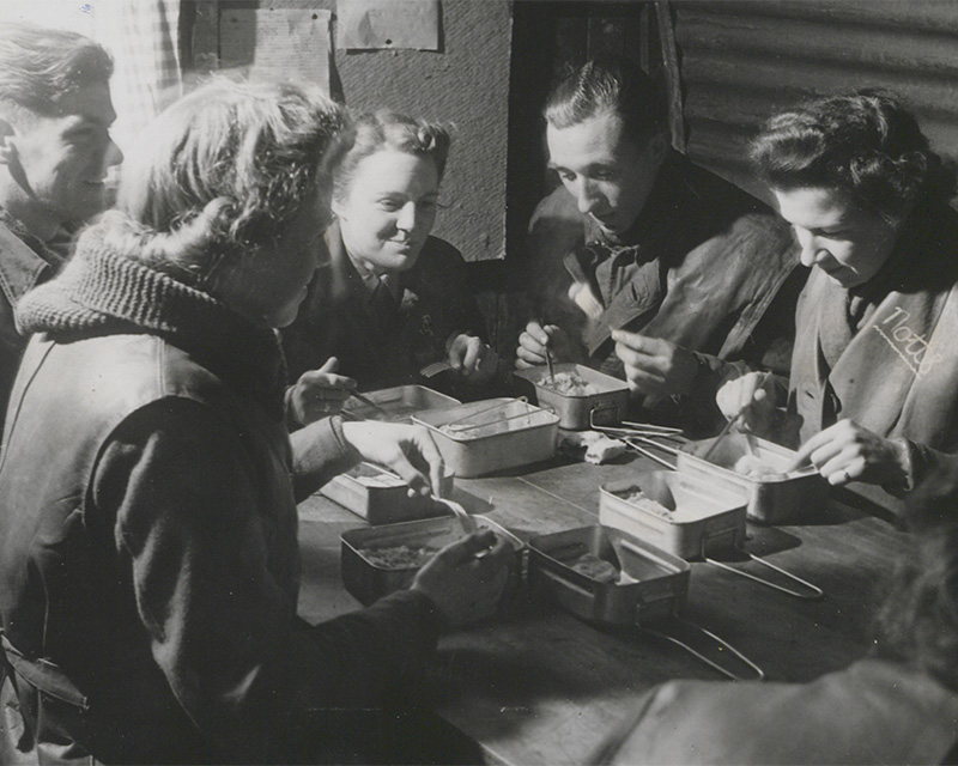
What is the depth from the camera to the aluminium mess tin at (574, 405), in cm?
249.8
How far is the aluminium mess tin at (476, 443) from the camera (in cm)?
225.0
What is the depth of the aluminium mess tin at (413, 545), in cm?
165.4
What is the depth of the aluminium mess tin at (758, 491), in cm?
197.5
